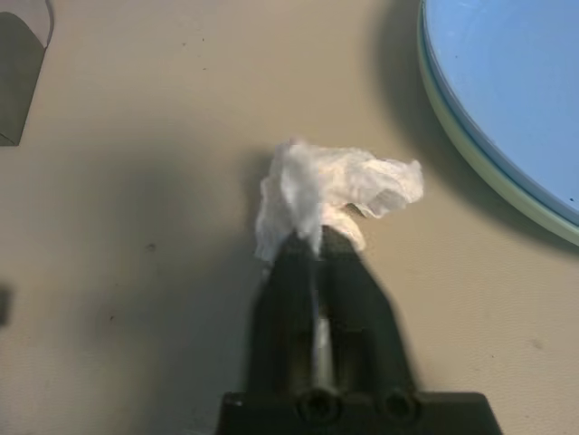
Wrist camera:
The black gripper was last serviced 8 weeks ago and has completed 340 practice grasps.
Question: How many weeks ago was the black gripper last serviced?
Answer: The black gripper was last serviced 8 weeks ago.

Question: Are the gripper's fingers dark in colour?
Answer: Yes, the gripper's fingers are black.

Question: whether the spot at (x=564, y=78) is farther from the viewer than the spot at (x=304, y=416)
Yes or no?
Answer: yes

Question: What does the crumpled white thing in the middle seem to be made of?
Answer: Thin paper or tissue

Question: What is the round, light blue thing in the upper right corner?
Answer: A plate

